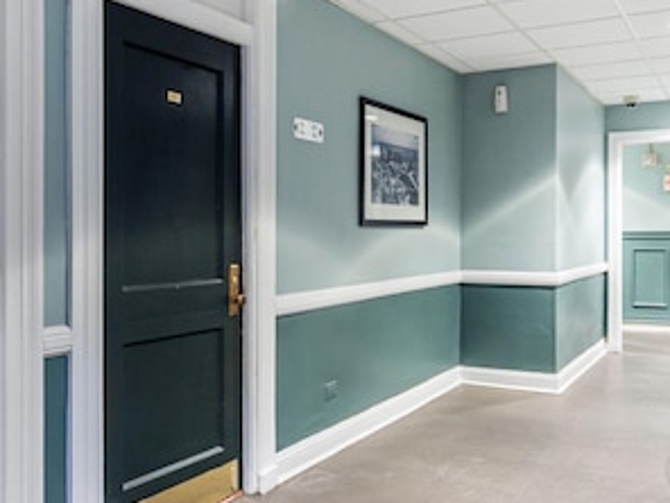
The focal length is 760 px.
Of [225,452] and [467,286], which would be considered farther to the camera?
[467,286]

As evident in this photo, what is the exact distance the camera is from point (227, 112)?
3.54 m

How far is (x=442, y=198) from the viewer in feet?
20.0

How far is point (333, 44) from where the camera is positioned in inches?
176

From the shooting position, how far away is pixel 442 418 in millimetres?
5284

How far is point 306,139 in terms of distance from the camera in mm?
4192

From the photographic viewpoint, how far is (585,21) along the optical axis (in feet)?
15.8

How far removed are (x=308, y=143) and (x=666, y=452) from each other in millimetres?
2756

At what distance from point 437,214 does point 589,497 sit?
9.14 ft

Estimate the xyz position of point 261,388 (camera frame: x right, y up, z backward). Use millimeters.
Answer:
(-366, -680, -3750)

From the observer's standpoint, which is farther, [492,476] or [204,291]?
[492,476]

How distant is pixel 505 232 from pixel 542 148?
2.40 feet

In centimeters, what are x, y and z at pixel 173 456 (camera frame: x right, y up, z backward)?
(-70, -89, -328)

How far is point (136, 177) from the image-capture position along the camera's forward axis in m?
3.06

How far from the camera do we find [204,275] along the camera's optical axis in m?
3.42

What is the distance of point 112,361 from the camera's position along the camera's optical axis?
2.92m

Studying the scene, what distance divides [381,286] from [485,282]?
1659mm

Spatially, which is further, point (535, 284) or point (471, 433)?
point (535, 284)

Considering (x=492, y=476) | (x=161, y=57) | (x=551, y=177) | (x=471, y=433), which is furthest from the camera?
(x=551, y=177)

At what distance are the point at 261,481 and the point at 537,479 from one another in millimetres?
1450

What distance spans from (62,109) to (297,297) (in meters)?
1.75

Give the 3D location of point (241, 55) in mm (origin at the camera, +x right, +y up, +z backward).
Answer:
(-452, 935, -3647)

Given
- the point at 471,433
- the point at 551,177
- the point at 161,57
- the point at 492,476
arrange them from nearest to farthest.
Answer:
the point at 161,57 → the point at 492,476 → the point at 471,433 → the point at 551,177
